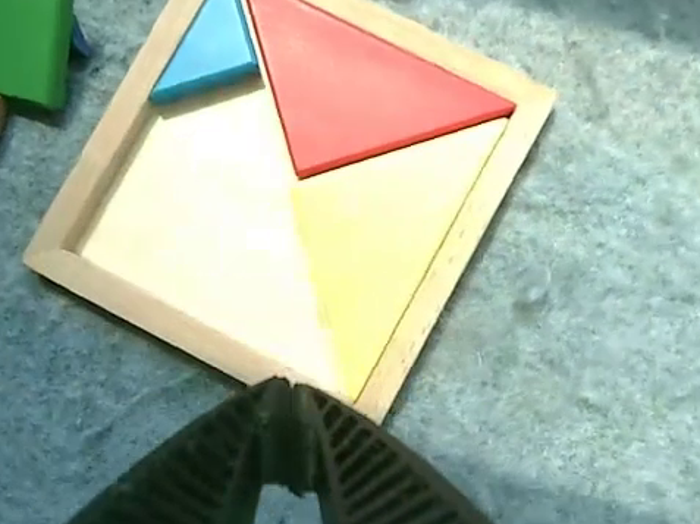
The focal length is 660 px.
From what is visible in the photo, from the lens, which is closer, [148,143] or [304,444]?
[304,444]

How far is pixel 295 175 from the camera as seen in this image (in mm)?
204

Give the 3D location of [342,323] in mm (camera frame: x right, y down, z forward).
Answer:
(-2, 18, 194)

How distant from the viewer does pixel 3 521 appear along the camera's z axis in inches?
7.87

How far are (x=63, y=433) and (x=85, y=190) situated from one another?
75mm

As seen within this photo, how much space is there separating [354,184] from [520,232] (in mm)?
53

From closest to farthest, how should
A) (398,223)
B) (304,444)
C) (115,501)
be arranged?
(115,501) → (304,444) → (398,223)

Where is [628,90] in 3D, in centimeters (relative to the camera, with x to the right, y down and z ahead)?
(8.6, -5.3, 20.9)

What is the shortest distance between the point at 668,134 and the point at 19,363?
213mm

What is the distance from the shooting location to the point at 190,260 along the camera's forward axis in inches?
8.01

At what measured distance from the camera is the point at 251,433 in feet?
0.358

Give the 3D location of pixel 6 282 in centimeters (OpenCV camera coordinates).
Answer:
(-10.9, 0.7, 20.8)

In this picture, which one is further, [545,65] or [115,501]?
[545,65]

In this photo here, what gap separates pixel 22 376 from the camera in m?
0.205

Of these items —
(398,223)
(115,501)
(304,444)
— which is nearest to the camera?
(115,501)

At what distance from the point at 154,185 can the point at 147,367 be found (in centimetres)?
5.7

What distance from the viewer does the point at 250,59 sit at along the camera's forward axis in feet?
0.663

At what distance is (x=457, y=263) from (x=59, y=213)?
0.122 meters

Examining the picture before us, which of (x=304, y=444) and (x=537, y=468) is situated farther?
(x=537, y=468)

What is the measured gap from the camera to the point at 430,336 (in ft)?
0.664

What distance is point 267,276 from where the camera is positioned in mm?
202

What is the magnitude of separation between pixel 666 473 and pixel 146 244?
6.71 inches

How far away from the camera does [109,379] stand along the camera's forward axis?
20.4cm
